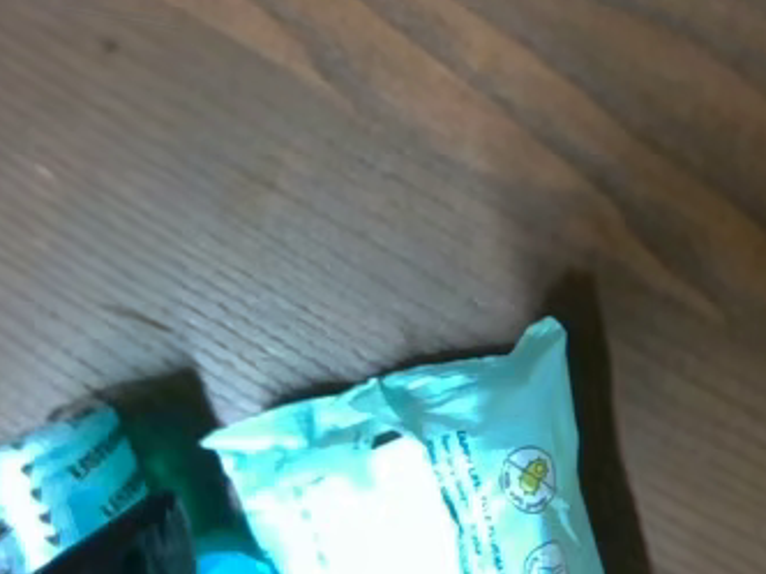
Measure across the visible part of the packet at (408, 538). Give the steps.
Actual size ≈ 6.7 cm
Edges: (275, 565), (583, 504)
Size in pixels = √((583 − 275)² + (565 − 504)²) = 314 px
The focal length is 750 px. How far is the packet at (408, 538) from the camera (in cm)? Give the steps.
Distance from the camera = focal length × actual size / size in pixels = 750 × 6.7 / 314 = 16.0 cm
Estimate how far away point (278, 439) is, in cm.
16.6
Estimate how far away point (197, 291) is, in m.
0.186
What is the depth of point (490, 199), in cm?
18.1
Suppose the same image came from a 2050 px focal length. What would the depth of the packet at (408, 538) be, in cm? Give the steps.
Distance from the camera = focal length × actual size / size in pixels = 2050 × 6.7 / 314 = 43.7 cm
